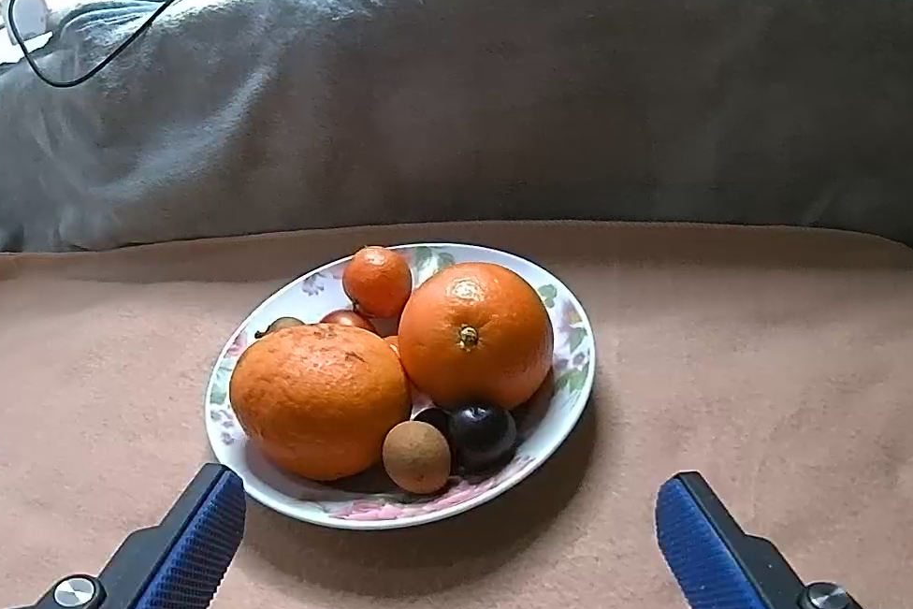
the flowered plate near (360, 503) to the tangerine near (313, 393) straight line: 4.6 cm
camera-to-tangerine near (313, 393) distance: 20.2 cm
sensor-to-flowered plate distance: 20.9 cm
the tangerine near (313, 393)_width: 6.5 cm
